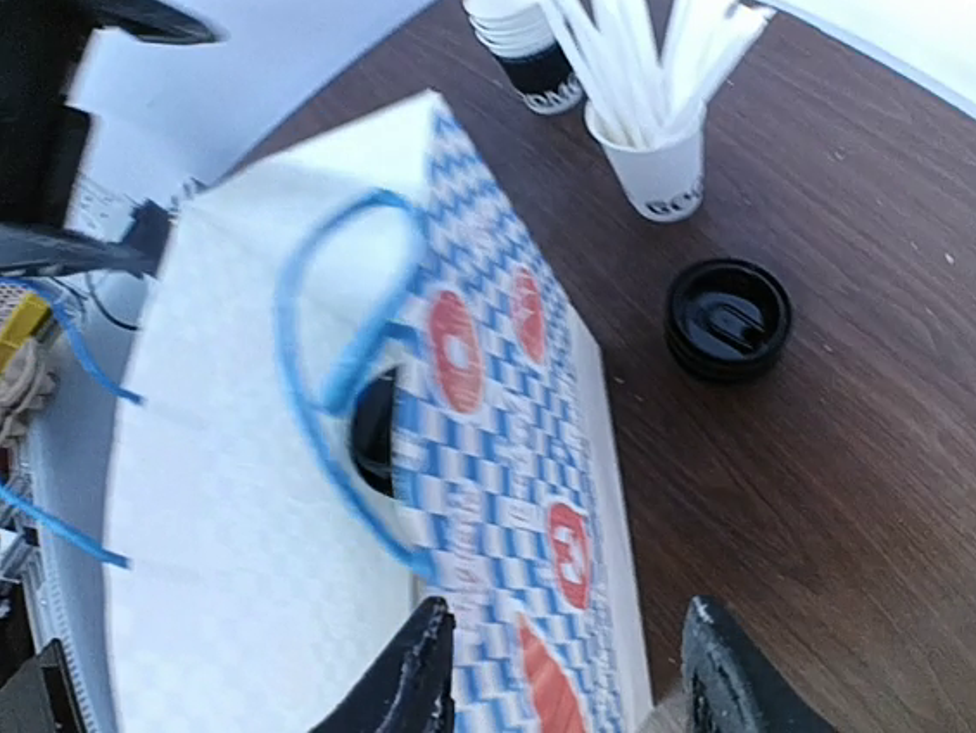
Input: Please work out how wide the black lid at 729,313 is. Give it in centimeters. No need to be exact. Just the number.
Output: 9
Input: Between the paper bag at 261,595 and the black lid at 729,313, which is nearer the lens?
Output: paper bag
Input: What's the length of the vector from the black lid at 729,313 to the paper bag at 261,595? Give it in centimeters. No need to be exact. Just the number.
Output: 35
